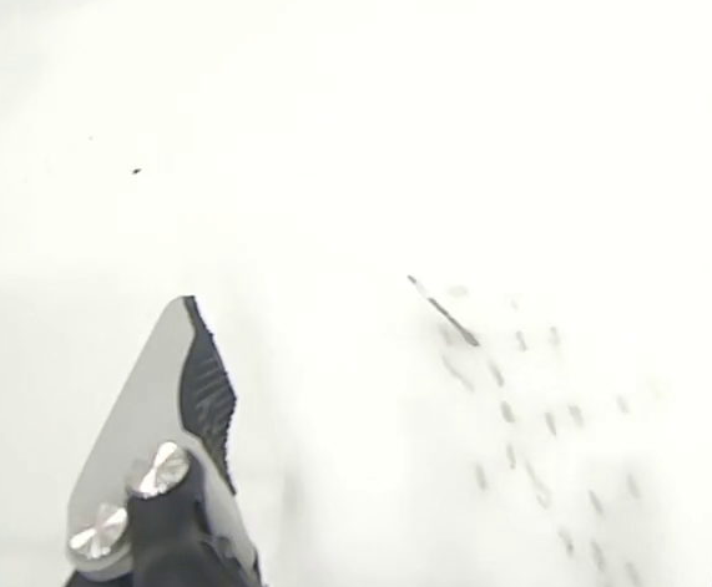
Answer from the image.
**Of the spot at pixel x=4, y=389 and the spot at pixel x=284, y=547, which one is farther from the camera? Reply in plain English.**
The farther one is the spot at pixel x=4, y=389.

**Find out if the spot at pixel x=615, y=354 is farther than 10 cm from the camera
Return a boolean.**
true

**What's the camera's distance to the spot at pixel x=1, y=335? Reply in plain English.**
25.7 cm, roughly.

